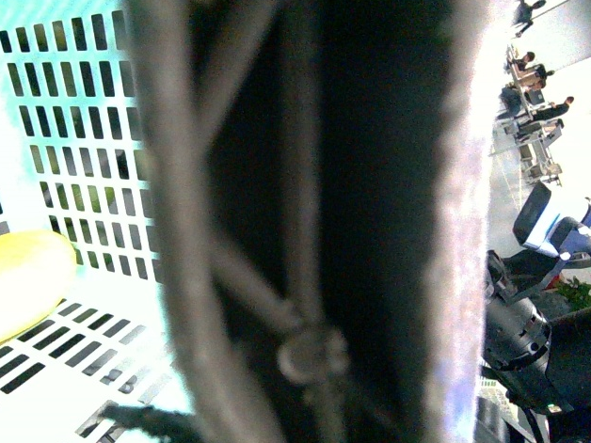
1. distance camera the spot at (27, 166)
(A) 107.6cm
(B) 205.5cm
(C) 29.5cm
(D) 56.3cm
(C)
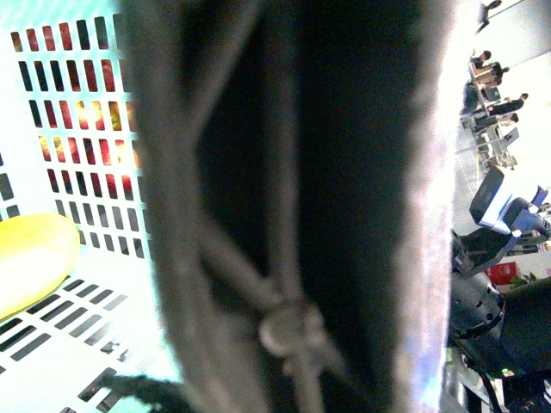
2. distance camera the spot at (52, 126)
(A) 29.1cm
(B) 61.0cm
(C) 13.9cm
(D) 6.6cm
(A)
